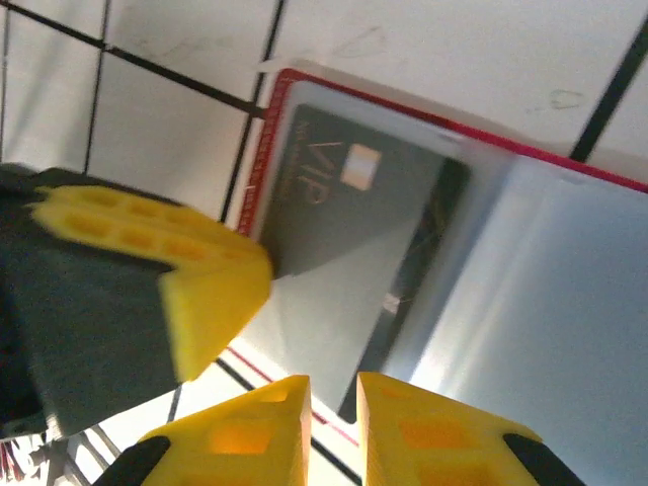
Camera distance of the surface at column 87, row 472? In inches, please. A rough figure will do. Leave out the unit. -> 10
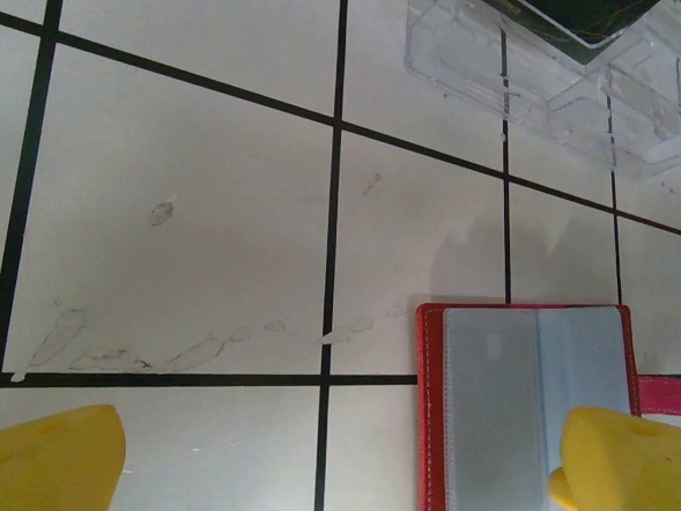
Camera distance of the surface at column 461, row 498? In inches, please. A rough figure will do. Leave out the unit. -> 7
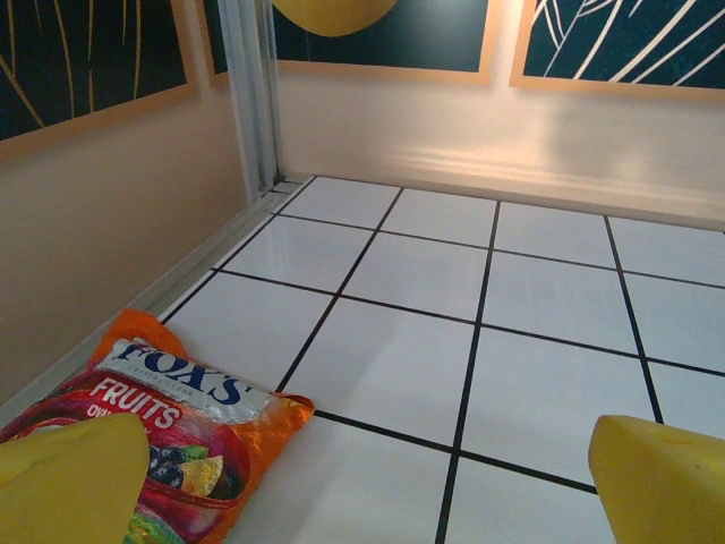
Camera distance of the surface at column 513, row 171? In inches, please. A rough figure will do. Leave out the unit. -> 18
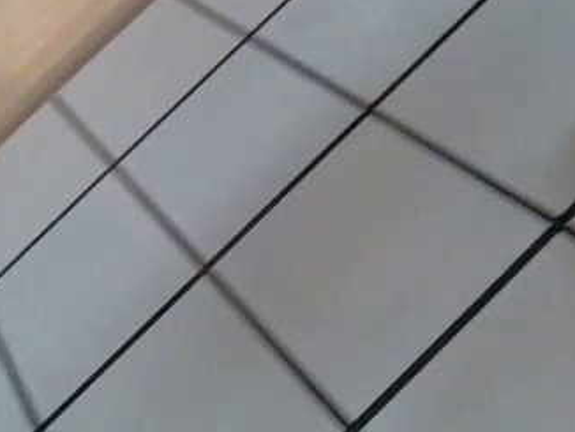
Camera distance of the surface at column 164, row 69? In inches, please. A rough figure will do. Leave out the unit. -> 15
